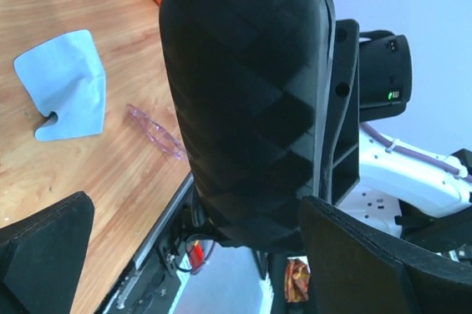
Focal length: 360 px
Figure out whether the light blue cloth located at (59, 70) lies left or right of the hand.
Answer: Left
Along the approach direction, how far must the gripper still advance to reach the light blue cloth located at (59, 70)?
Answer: 25.2 centimeters
